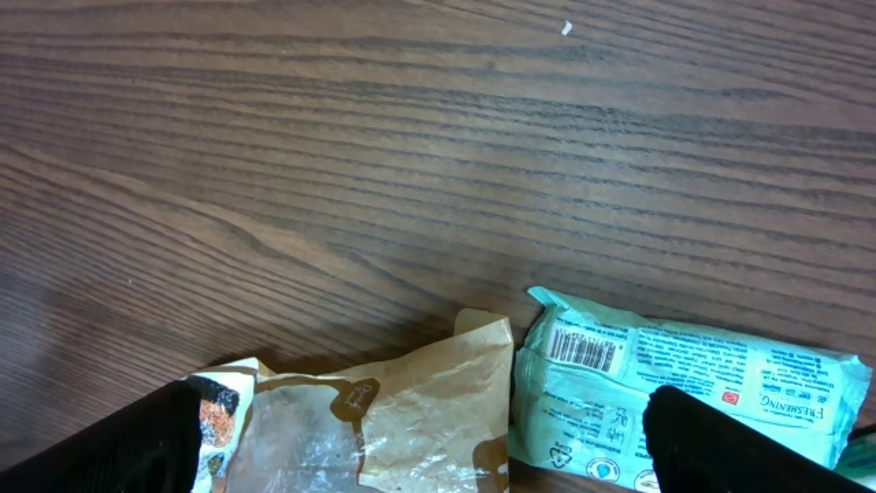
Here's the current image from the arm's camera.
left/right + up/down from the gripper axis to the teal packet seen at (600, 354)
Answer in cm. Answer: 6.7 centimetres right, then 4.4 centimetres down
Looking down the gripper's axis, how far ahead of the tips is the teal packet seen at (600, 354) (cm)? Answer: 7.4 centimetres
